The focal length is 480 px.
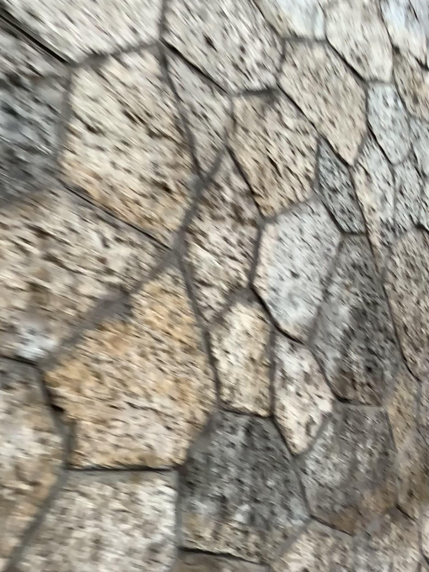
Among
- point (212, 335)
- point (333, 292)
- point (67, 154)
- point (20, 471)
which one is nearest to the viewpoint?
point (20, 471)

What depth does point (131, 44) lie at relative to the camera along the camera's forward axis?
1.15 metres

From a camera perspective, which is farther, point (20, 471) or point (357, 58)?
point (357, 58)

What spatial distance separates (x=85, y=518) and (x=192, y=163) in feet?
2.86

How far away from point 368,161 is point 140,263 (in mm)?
1099

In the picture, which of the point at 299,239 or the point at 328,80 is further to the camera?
the point at 328,80

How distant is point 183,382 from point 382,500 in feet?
3.33

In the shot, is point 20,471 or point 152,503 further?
point 152,503

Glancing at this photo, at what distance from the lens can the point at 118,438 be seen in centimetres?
107

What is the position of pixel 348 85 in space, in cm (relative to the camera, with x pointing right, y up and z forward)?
(49, 71, 175)

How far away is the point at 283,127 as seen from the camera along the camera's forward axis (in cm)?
150

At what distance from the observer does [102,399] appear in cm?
105

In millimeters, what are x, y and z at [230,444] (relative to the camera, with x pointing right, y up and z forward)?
(44, -443, 1285)

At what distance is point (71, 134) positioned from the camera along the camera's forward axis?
104 cm

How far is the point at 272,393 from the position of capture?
1.39m

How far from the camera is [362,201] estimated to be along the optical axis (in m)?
1.75

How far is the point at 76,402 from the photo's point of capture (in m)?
1.01

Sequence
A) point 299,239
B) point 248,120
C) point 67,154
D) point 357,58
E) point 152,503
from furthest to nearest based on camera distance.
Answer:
point 357,58 > point 299,239 > point 248,120 > point 152,503 > point 67,154

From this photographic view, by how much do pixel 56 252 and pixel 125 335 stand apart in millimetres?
244

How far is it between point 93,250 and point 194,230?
0.29 meters

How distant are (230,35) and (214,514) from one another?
1.31m

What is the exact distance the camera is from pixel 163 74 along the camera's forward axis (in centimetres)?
121

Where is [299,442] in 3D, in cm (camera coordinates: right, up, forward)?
(26, -49, 145)
